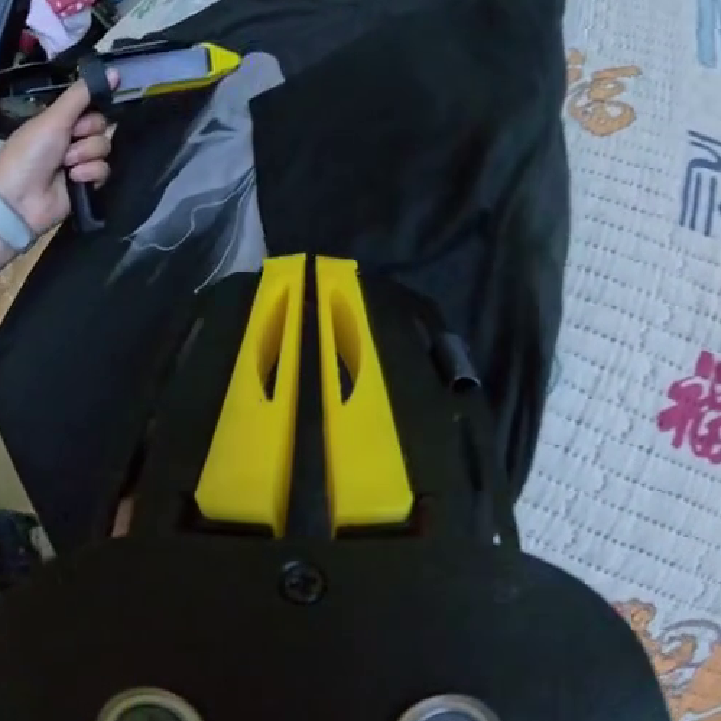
How far does the camera sit from point (574, 506) (centimetres)? Round it. Answer in JSON.
Answer:
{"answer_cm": 16}
Which is the closer of the two, point (210, 191) or point (533, 97)? Answer in JSON.
Answer:
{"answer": "point (533, 97)"}
What is the true 3D distance from point (533, 97) to point (210, 191) (centimetres)? Round it. Answer in JSON.
Answer:
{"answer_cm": 23}
Okay, how far behind point (366, 419) does point (163, 123) sit (centimetres)? Round it. Answer in JSON.
Answer:
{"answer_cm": 23}
What's the 3D distance point (581, 408) to point (366, 419) (centimetres)? Round it. Answer in JSON.
Answer:
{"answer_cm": 13}
As seen in the photo, which lies farther from the camera: point (581, 408) or point (83, 190)? Answer in JSON.
Answer:
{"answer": "point (83, 190)"}
Based on this photo, what's the distance between point (163, 123) and point (574, 506) (centimetres)? Round it. Answer in JSON.
Answer:
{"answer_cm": 41}
